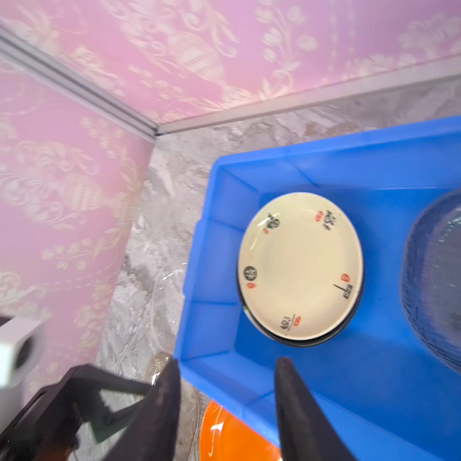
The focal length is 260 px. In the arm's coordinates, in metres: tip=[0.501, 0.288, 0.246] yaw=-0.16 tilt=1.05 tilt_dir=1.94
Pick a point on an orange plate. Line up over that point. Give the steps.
Orange plate: pixel (228, 440)
Spot straight below the gripper: (372, 348)
Offset right in the picture ≈ -0.187 m
Offset up in the picture ≈ -0.104 m
Picture right, in the arm's axes = (cos(yaw), sin(yaw)) = (cos(-0.16), sin(-0.16)) = (0.987, -0.159)
Picture up, in the arm's axes = (-sin(yaw), cos(yaw)) = (0.159, 0.987)
Move = offset right · picture right + offset up · picture up = -0.187 · (0.987, -0.159) + (-0.104) · (0.159, 0.987) = (-0.201, -0.073) m
Target = tip + move = (0.501, 0.288) + (-0.201, -0.073) = (0.300, 0.215) m
Length of the move = √((-0.201)² + (-0.073)²) = 0.214 m
Lined up before moving (within 0.02 m)? 0.214 ≥ 0.02, so no
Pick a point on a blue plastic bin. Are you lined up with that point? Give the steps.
Blue plastic bin: pixel (405, 410)
Spot straight below the gripper: (372, 348)
Offset right in the picture ≈ 0.017 m
Offset up in the picture ≈ -0.046 m
Picture right, in the arm's axes = (cos(yaw), sin(yaw)) = (cos(-0.16), sin(-0.16)) = (0.987, -0.159)
Picture up, in the arm's axes = (-sin(yaw), cos(yaw)) = (0.159, 0.987)
Move = offset right · picture right + offset up · picture up = 0.017 · (0.987, -0.159) + (-0.046) · (0.159, 0.987) = (0.009, -0.048) m
Target = tip + move = (0.501, 0.288) + (0.009, -0.048) = (0.510, 0.240) m
Length of the move = √(0.009² + (-0.048)²) = 0.049 m
Lined up (within 0.02 m)? 0.049 ≥ 0.02, so no
